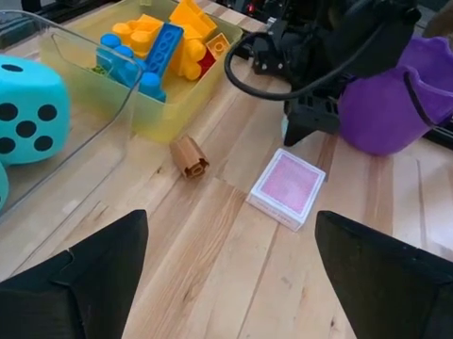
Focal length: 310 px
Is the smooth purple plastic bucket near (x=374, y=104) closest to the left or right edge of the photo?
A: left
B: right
B
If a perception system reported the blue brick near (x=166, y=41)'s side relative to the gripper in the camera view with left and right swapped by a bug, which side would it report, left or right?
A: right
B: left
A
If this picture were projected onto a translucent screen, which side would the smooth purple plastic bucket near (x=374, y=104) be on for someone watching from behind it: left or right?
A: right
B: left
B
